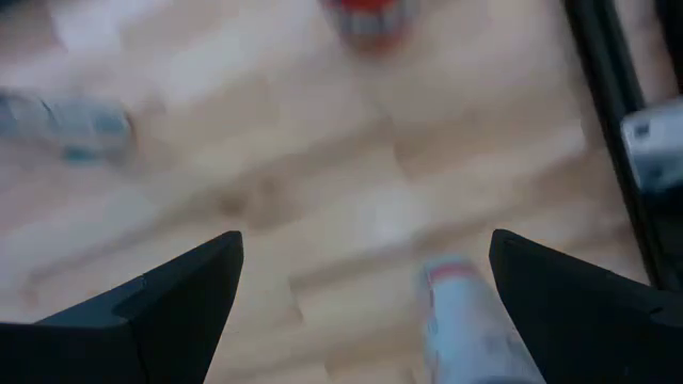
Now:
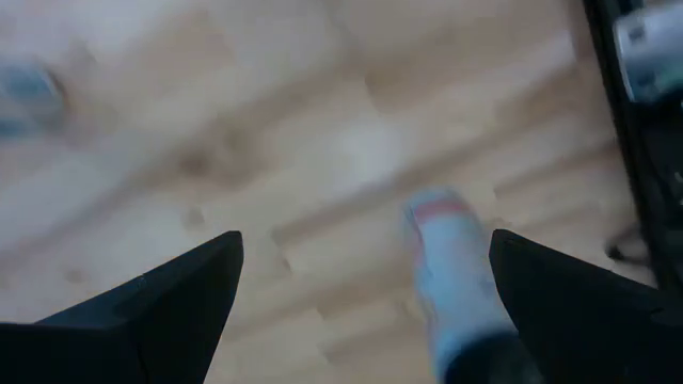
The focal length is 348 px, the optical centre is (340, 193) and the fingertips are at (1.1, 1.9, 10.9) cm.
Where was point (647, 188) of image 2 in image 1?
[662, 271]
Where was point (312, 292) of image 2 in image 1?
[320, 346]
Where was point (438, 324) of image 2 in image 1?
[441, 377]
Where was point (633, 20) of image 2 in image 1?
[641, 118]
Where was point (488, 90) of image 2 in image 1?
[506, 167]
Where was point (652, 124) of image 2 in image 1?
[661, 213]
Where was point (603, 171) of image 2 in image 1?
[617, 254]
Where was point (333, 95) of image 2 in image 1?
[364, 158]
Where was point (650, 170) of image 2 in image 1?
[663, 257]
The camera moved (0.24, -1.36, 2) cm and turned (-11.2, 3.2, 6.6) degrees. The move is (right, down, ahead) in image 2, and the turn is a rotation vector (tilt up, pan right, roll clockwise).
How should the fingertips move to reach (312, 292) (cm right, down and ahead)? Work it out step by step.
In image 1: (320, 346)
Lens distortion: small
Corrected for the turn = (320, 346) rotated by (11.2, -3.2, -6.6) degrees = (315, 273)
Disparity in y = 273 - 292 = -19 px
Pixels from centre = 273 - 193 = 80 px
Depth = (focal length * move down - pixels from centre * move ahead) / disparity = (348 * (-1.36) - 80 * 2) / (-19) = (-473.28 - 160) / (-19) = -633.28 / (-19) = 33.3 cm
Right of the camera = (x - centre x) * depth / focal length = (312 - 340) * 33.3 / 348 = -2.7 cm
Down from the camera = (y - centre y) * depth / focal length = (292 - 193) * 33.3 / 348 = 9.5 cm
From the fingertips = (right, down, depth) - fingertips = (-2.7, 9.5, 33.3) - (1.1, 1.9, 10.9) = (-3.8, 7.6, 22.4) cm
If I closed now, would that point be between the fingertips? no
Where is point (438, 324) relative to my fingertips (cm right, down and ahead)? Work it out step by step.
In image 1: (441, 377)
Lens distortion: small
Corrected for the turn = (441, 377) rotated by (11.2, -3.2, -6.6) degrees = (428, 285)
Disparity in y = 285 - 324 = -39 px
Pixels from centre = 285 - 193 = 92 px
Depth = (focal length * move down - pixels from centre * move ahead) / disparity = (348 * (-1.36) - 92 * 2) / (-39) = (-473.28 - 184) / (-39) = -657.28 / (-39) = 16.9 cm
Right of the camera = (x - centre x) * depth / focal length = (438 - 340) * 16.9 / 348 = 4.8 cm
Down from the camera = (y - centre y) * depth / focal length = (324 - 193) * 16.9 / 348 = 6.4 cm
From the fingertips = (right, down, depth) - fingertips = (4.8, 6.4, 16.9) - (1.1, 1.9, 10.9) = (3.7, 4.5, 6.0) cm
If I closed now, would that point be between the fingertips? no
